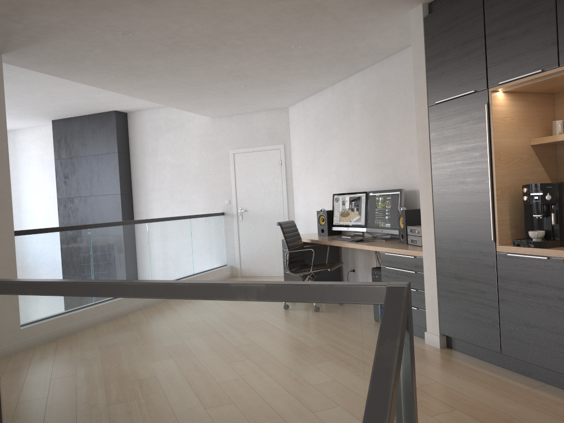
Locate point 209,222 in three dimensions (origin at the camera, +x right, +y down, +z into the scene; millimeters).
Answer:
(-1159, 172, 7815)

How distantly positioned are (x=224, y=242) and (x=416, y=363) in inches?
202

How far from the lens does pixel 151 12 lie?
3675 mm

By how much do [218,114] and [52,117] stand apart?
3271 mm

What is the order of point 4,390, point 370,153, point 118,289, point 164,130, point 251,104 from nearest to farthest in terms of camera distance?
point 118,289, point 4,390, point 370,153, point 251,104, point 164,130

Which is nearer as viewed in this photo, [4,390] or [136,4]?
[4,390]

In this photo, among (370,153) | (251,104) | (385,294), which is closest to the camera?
(385,294)

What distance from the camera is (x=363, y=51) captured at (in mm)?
4961

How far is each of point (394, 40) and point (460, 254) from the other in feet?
7.36

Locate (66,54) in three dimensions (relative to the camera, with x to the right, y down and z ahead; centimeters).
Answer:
(-199, -145, 451)

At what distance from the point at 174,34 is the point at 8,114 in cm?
575

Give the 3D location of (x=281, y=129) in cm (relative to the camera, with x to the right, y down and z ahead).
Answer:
(-1, -131, 777)

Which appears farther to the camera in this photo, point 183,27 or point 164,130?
point 164,130

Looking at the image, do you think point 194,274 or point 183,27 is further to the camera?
point 194,274

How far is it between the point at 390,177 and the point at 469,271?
200 centimetres

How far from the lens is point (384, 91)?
17.5ft

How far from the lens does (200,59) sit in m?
4.90

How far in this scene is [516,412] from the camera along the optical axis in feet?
8.75

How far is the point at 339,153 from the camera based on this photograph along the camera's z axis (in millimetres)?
6322

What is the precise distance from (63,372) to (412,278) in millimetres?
3067

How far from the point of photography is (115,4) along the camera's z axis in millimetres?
3490

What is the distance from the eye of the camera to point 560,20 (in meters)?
2.75

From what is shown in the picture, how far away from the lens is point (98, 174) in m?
8.80
